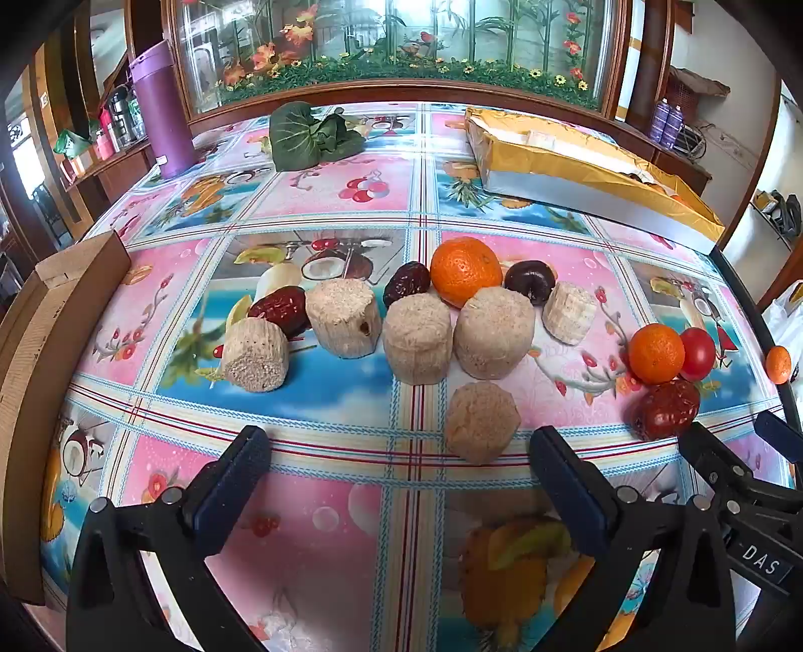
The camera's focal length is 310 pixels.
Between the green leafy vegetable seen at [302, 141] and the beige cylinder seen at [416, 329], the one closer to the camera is the beige cylinder.
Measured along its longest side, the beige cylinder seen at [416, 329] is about 3.5 centimeters.
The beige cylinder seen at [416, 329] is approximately 2.5 centimeters in width.
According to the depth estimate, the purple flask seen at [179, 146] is 29.1 centimeters from the camera.
